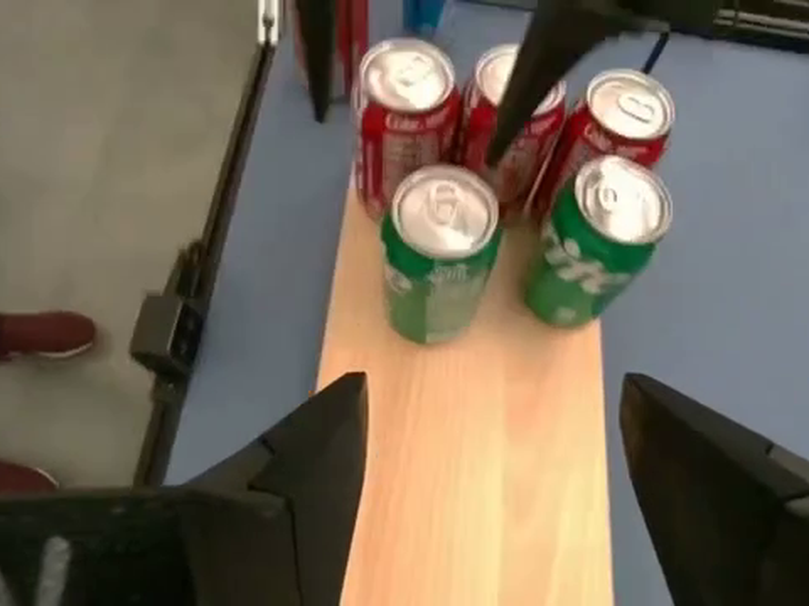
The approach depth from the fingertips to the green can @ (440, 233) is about 174 millimeters.
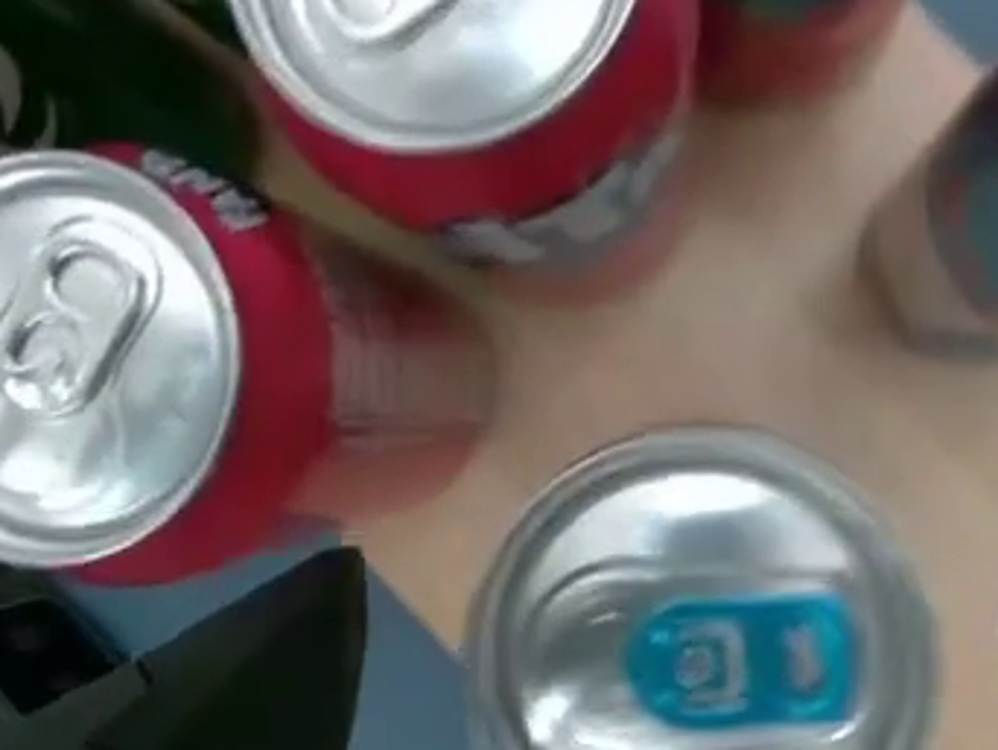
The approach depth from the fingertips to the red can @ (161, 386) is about 22 millimeters.
